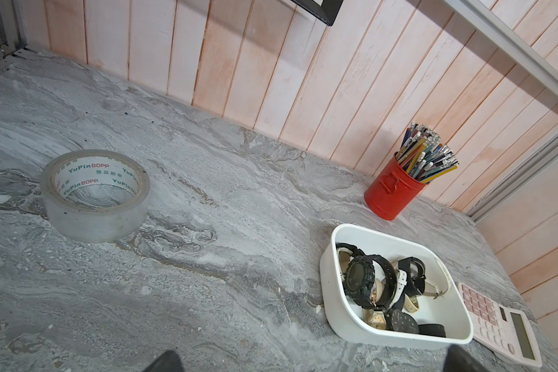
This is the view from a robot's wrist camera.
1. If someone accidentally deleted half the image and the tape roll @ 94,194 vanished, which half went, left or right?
left
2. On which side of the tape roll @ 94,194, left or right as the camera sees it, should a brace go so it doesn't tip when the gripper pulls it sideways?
right
